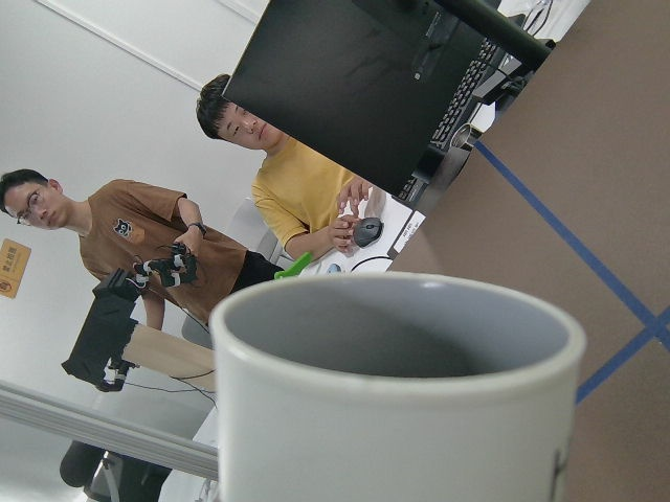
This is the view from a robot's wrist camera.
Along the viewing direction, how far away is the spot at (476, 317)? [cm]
About 14.2 centimetres from the camera.
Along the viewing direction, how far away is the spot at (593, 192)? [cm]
About 46.3 centimetres from the camera.
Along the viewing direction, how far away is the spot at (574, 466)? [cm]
About 36.1 centimetres from the camera.
